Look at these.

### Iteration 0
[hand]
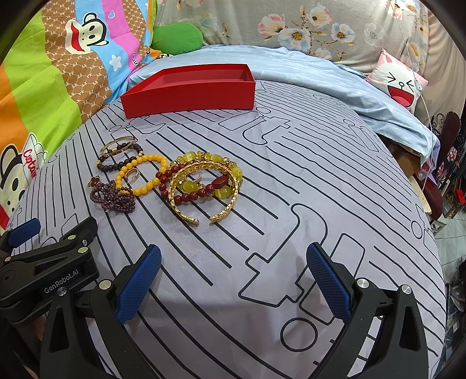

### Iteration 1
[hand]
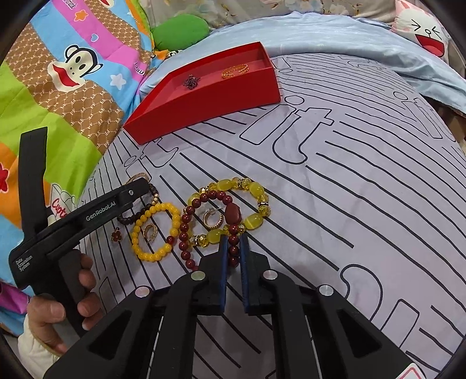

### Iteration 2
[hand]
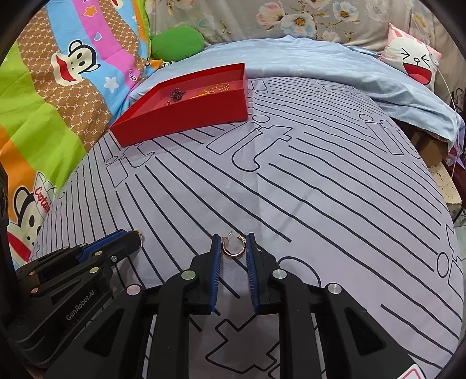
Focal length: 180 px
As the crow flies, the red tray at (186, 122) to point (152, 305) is 9.7 inches.
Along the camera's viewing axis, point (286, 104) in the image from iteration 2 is 10.4 inches out.
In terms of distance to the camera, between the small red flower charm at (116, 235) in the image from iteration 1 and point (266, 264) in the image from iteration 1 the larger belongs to the small red flower charm at (116, 235) in the image from iteration 1.
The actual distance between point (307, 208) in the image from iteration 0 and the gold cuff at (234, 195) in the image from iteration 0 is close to 2.6 inches.
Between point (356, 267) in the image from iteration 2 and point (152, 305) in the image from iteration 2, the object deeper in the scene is point (356, 267) in the image from iteration 2.
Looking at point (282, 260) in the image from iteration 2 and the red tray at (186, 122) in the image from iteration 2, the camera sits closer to point (282, 260) in the image from iteration 2.
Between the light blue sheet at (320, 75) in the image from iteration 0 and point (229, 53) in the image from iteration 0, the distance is 18.5 inches.
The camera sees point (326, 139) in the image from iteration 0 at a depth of 9.0 inches.
